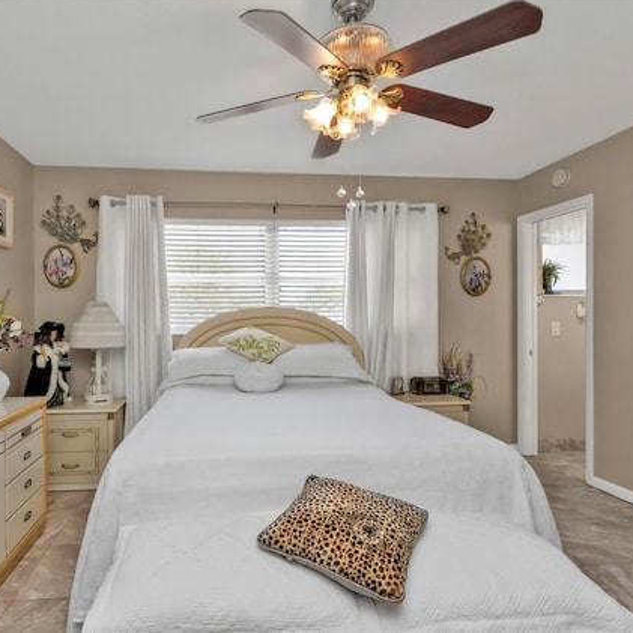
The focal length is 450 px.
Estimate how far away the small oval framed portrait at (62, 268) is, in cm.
374.0
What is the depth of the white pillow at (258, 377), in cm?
304.9
